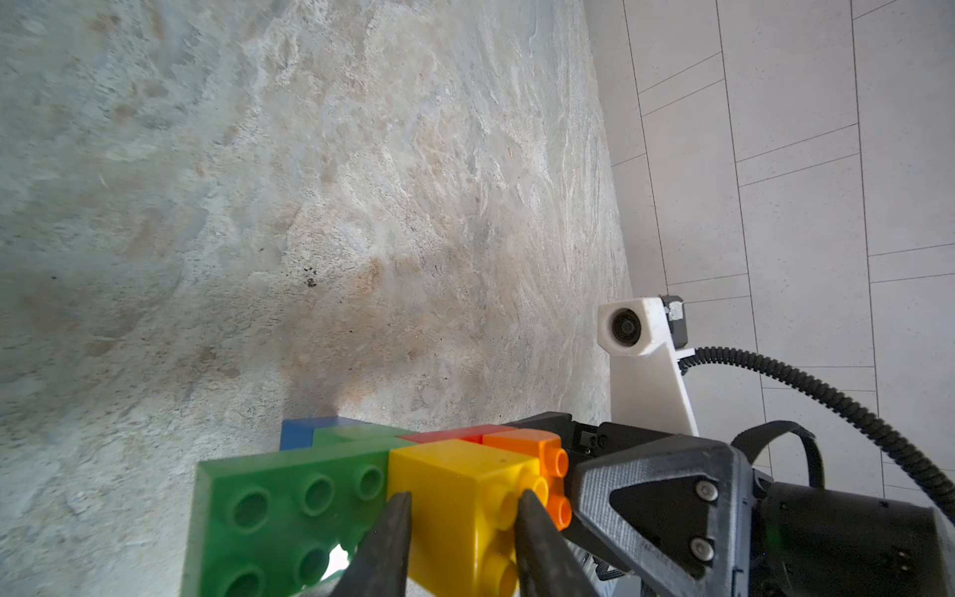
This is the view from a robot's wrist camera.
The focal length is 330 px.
A tray lid slides in from the camera's right side. Which is hidden first: the small green brick near [293, 502] or the yellow brick near [465, 481]?
A: the small green brick
B: the yellow brick
B
Trimming a strip off just one side edge, which side, right or left, would you crop to cut out the yellow brick near [465, 481] but keep the small green brick near [293, 502]?
A: right
B: left
A
